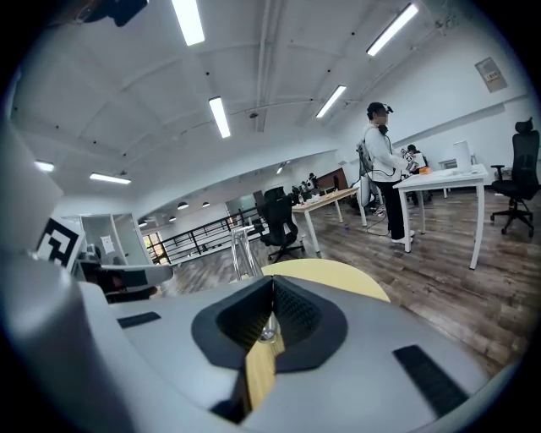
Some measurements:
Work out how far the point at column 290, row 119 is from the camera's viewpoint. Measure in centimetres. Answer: The depth is 365.0 cm.
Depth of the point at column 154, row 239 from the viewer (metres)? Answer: It's about 4.409 m away.
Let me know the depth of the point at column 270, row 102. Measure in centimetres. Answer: Estimated at 264.8 cm.
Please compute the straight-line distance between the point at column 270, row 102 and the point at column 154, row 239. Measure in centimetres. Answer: Somewhere around 674.8 cm.
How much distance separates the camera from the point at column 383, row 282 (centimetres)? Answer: Around 85.9 cm.
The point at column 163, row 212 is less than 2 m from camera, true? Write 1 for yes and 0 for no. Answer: 0
